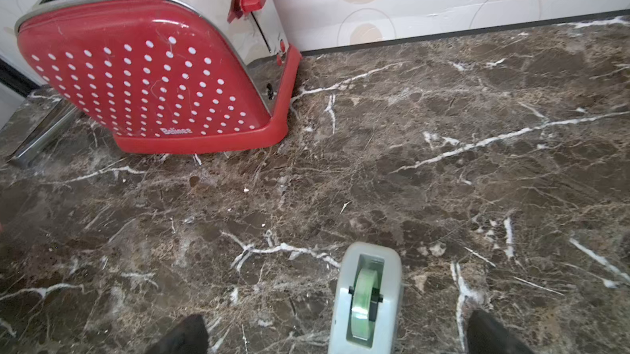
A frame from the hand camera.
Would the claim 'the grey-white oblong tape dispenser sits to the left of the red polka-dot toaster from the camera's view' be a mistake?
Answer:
yes
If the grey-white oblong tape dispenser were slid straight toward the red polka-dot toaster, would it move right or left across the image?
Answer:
left
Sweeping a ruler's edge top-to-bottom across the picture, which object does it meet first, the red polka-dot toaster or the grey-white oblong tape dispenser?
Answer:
the red polka-dot toaster
